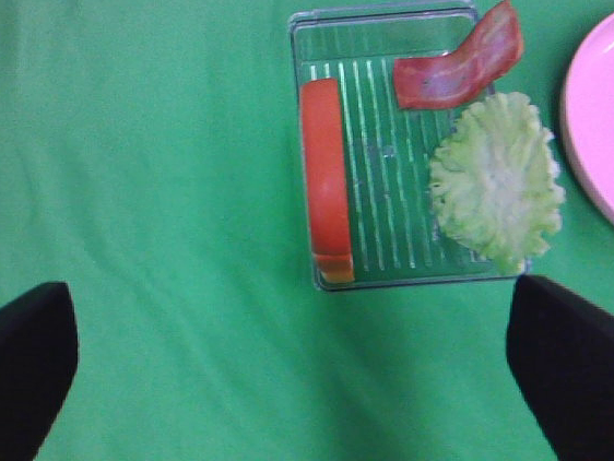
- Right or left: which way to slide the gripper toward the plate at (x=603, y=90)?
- The plate at (x=603, y=90)? right.
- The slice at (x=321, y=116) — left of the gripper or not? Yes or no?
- no
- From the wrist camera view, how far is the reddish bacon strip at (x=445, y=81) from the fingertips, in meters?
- Around 0.329 m, I'd say.
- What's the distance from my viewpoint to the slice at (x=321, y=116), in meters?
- It's roughly 0.275 m from the lens.
